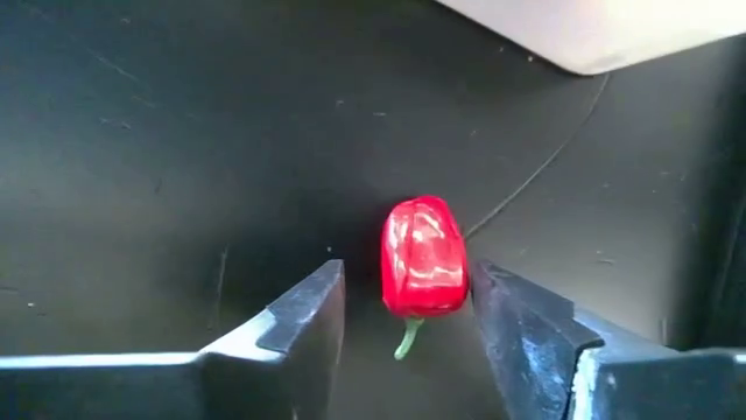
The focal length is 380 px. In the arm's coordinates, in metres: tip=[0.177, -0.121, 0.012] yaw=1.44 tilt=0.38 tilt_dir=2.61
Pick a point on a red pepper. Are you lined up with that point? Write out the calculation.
Red pepper: pixel (424, 272)
Where the gripper would land: (415, 275)
Offset right in the image ≈ 0.003 m
Offset up in the image ≈ 0.000 m
Image right, in the arm's axes = (cos(yaw), sin(yaw)) = (cos(1.44), sin(1.44)) = (0.130, 0.991)
Image up, in the arm's axes = (-sin(yaw), cos(yaw)) = (-0.991, 0.130)
Move = offset right · image right + offset up · image up = 0.003 · (0.130, 0.991) + 0.000 · (-0.991, 0.130) = (0.000, 0.003) m
Goal = tip + move = (0.177, -0.121) + (0.000, 0.003) = (0.177, -0.118) m
Distance to move = √(0.000² + 0.003²) = 0.003 m
Lined up (within 0.02 m)? 0.003 < 0.02, so yes
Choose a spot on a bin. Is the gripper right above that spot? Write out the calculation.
Bin: pixel (582, 29)
Where the gripper would land: (415, 275)
Offset right in the image ≈ 0.049 m
Offset up in the image ≈ 0.072 m
Image right, in the arm's axes = (cos(yaw), sin(yaw)) = (cos(1.44), sin(1.44)) = (0.130, 0.991)
Image up, in the arm's axes = (-sin(yaw), cos(yaw)) = (-0.991, 0.130)
Move = offset right · image right + offset up · image up = 0.049 · (0.130, 0.991) + 0.072 · (-0.991, 0.130) = (-0.065, 0.058) m
Goal = tip + move = (0.177, -0.121) + (-0.065, 0.058) = (0.112, -0.063) m
Distance to move = √((-0.065)² + 0.058²) = 0.087 m
Lined up (within 0.02 m)? 0.087 ≥ 0.02, so no
